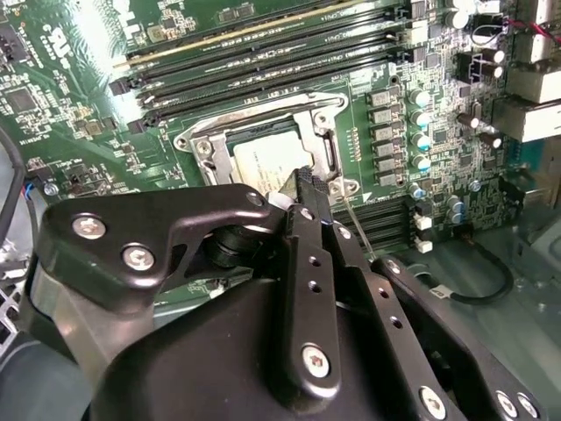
Prompt: What is the depth value of the spot at pixel (249, 233) in mm?
Response: 110 millimetres

Prompt: Work out how far the spot at pixel (24, 373) is from the camera's viewpoint. In mm, please.
Response: 243 millimetres

Prompt: Say the depth of the spot at pixel (287, 320). In mm, please.
Response: 72 millimetres

Prompt: What's the camera depth reading for the spot at pixel (382, 282) in mm?
Response: 102 millimetres

Prompt: What's the z-distance of the spot at pixel (278, 401) from the camera in mm?
Response: 62 millimetres

Prompt: Find the distance between the spot at pixel (115, 310) and the spot at pixel (287, 320). In mm, please.
Response: 35 millimetres

Prompt: What's the spatial distance between the spot at pixel (382, 282) and the spot at pixel (469, 263) in mm?
Response: 164 millimetres

